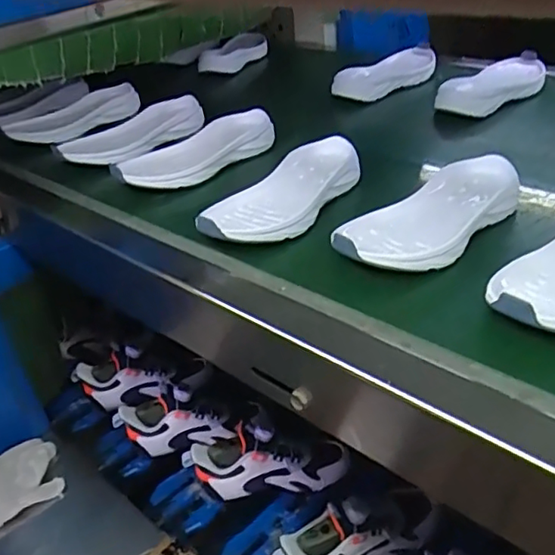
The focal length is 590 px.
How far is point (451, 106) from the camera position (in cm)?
75.1

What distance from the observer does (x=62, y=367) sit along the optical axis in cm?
102.9

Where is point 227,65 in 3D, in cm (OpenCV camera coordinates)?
(-8.6, -36.7, 101.7)

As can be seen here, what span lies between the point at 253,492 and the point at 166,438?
0.479 ft

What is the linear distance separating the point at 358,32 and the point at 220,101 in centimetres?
35.2

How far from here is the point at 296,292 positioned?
474 mm

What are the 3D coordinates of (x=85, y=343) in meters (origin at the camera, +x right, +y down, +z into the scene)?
(-0.333, 0.115, 1.022)

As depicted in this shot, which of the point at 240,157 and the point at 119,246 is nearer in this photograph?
the point at 119,246

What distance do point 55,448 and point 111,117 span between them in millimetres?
485

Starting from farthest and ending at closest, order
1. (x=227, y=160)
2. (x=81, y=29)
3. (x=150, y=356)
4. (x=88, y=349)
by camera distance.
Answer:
1. (x=88, y=349)
2. (x=150, y=356)
3. (x=81, y=29)
4. (x=227, y=160)

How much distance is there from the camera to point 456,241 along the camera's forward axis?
0.483 meters

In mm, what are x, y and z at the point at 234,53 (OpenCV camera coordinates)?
(-75, -394, 1034)

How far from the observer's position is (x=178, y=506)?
0.790 m

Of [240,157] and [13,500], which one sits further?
[13,500]

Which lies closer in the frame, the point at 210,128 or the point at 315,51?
the point at 210,128

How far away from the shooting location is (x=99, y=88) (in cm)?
89.6

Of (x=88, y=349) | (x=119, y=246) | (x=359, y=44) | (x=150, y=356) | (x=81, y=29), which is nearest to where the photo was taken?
(x=119, y=246)

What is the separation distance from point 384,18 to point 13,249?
82.4 cm

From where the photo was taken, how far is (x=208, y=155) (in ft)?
2.209

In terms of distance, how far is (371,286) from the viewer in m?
0.493

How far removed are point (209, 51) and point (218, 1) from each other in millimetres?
147

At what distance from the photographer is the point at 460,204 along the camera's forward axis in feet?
1.783

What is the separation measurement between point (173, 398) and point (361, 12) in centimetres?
79.3
